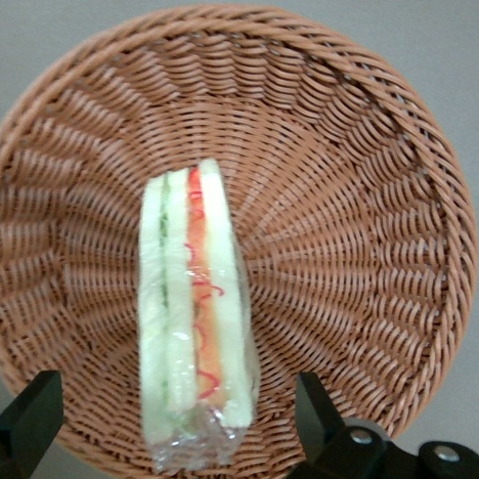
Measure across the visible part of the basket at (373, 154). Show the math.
Actual size ≈ 26.7 cm
Opposite edges: (124, 23), (292, 417)
Apparent size = √((292 − 124)² + (417 − 23)²) = 428 px
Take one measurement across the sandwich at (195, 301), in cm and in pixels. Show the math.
Actual size ≈ 15.7 cm
Opposite edges: (188, 168), (204, 468)
Apparent size = √((204 − 188)² + (468 − 168)²) = 300 px
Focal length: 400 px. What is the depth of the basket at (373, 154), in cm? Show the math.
Depth = focal length × actual size / apparent size = 400 × 26.7 / 428 = 25.0 cm
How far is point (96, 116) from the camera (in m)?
0.24
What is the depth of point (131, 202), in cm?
26.0
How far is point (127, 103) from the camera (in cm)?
24.4
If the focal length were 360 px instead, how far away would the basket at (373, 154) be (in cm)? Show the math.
Depth = focal length × actual size / apparent size = 360 × 26.7 / 428 = 22.5 cm
